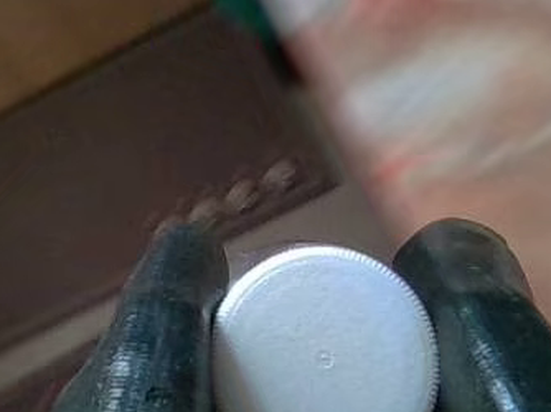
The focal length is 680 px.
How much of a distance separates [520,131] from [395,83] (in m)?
0.05

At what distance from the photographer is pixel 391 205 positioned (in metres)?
0.22

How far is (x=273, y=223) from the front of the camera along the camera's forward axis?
3.459 ft

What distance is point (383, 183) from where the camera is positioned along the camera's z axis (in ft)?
0.74

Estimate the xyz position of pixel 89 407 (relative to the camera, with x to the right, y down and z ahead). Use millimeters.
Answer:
(-17, 18, 60)

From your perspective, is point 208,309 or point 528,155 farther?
point 528,155

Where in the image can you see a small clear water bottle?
[325, 363]

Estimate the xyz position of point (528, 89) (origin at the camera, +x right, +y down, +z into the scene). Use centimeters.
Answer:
(8.5, -3.9, 22.7)

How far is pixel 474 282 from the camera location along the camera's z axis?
0.08m

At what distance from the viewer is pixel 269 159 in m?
1.10

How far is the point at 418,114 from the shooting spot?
0.23m

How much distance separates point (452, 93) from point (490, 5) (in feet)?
0.13

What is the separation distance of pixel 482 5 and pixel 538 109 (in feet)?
0.16

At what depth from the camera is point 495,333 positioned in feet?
0.23

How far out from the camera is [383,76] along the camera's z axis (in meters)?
0.24
